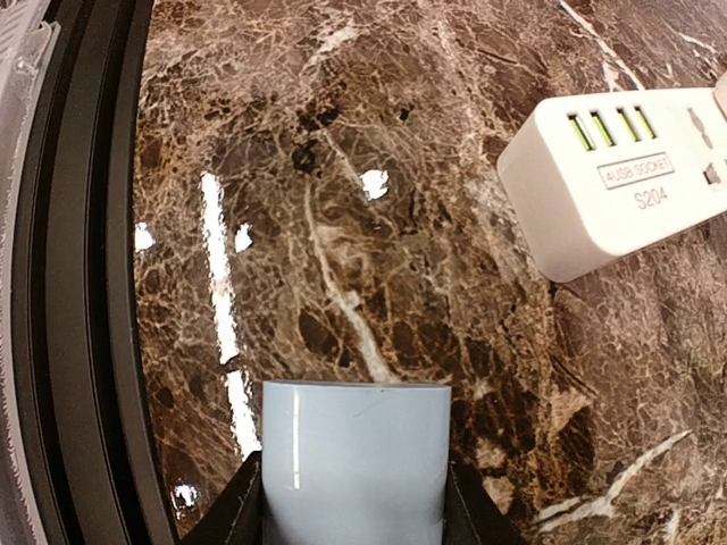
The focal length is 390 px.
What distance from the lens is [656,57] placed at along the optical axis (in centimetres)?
14.1

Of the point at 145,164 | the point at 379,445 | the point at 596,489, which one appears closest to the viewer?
the point at 379,445

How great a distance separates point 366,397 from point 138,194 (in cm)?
10.2

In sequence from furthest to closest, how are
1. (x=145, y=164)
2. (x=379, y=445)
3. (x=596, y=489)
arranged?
(x=145, y=164) > (x=596, y=489) > (x=379, y=445)

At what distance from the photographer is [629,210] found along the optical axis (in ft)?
0.28

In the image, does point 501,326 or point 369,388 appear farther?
point 501,326

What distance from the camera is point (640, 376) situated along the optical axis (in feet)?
0.34

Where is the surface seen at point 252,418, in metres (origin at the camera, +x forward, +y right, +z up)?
(0.102, -0.028, -0.041)

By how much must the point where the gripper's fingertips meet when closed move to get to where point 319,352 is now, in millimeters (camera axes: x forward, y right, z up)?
(13, -10, 30)

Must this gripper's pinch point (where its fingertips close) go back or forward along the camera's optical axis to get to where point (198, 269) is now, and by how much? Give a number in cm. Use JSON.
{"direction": "forward", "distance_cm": 1.8}

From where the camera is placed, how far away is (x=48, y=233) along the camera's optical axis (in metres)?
0.11

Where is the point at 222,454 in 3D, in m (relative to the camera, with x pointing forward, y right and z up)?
(0.099, -0.038, -0.052)

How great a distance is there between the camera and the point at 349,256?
0.373ft

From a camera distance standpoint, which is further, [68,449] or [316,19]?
[316,19]

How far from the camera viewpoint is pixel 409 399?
0.249ft

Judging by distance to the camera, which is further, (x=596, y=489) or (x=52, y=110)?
(x=52, y=110)

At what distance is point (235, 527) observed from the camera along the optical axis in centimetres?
6.1

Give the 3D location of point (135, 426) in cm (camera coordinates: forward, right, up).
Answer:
(10.0, -6.6, -4.7)

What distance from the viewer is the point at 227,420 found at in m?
0.10

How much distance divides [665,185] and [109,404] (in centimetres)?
18.3

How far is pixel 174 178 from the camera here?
0.12m

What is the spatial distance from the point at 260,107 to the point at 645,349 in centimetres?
16.0

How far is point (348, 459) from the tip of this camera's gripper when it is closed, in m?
0.03

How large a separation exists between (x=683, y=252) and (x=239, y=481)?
170 mm

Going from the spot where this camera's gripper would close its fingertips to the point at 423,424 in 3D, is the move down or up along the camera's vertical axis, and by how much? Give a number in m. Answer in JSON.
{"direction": "up", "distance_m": 0.021}

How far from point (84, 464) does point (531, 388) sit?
0.14 metres

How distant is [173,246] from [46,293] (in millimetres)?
55
